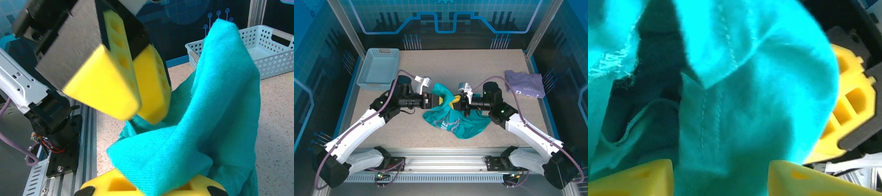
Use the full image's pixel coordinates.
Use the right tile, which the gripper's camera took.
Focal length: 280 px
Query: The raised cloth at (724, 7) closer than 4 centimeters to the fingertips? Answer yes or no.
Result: no
